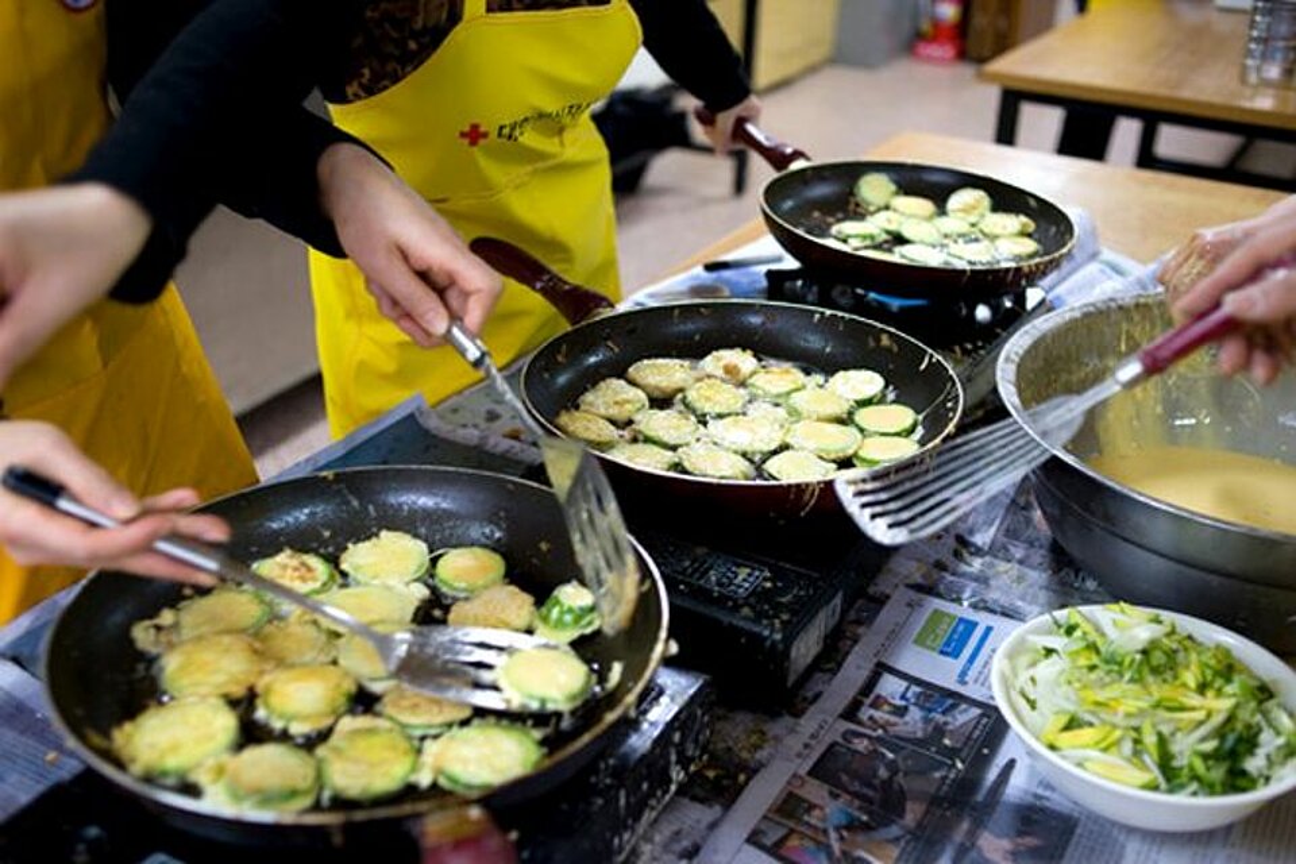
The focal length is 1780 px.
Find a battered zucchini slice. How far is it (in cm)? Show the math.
Pixel: (176, 737)
Opposite edges: (116, 753), (238, 718)
Apparent size = √((238 − 116)² + (753 − 718)²) = 127 px
Real size ≈ 5.6 cm
Distance = focal length × real size / apparent size = 1780 × 5.6 / 127 = 78.5 cm
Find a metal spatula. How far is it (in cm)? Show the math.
Pixel: (999, 450)
Opposite edges: (857, 523), (1234, 320)
Apparent size = √((1234 − 857)² + (523 − 320)²) = 428 px
Real size ≈ 22.7 cm
Distance = focal length × real size / apparent size = 1780 × 22.7 / 428 = 94.4 cm
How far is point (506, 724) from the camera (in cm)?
82.0
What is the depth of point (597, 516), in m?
0.864
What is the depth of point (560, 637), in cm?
87.3
